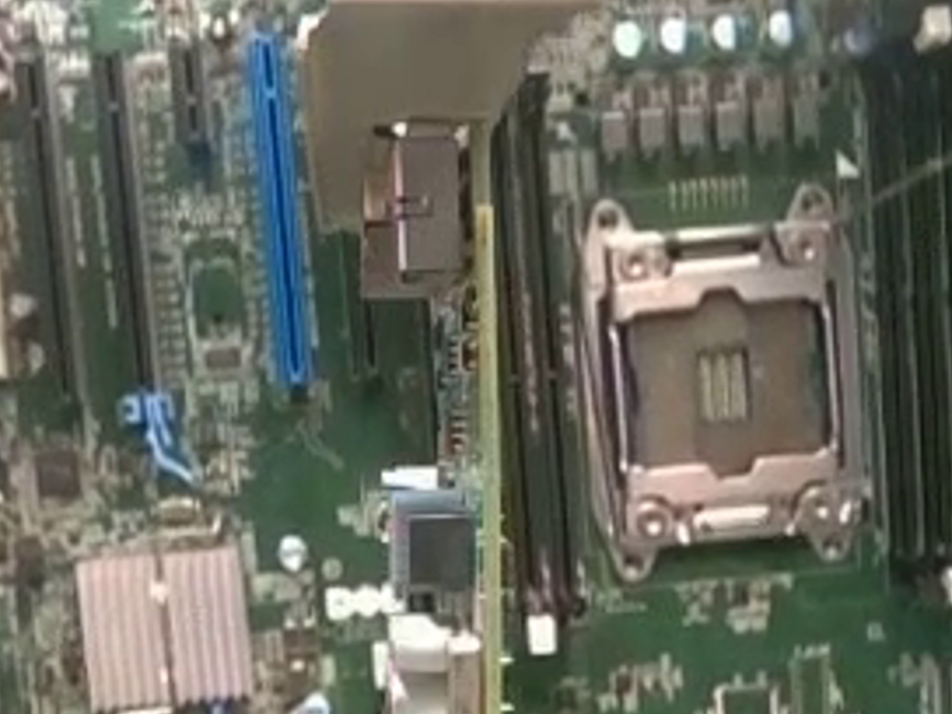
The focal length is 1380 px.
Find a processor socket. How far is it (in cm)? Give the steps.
Position in the image: (722, 334)
Edge pixels: (709, 230), (735, 541)
Size in pixels = sqrt((735 - 709)^2 + (541 - 230)^2) = 312 px
Physical size: about 8.4 cm
Distance = focal length * physical size / size in pixels = 1380 * 8.4 / 312 = 37.2 cm
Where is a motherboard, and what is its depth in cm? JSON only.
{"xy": [761, 190], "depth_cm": 37.2}
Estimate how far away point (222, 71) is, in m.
0.366
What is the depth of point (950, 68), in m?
0.365
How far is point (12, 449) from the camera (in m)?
0.374
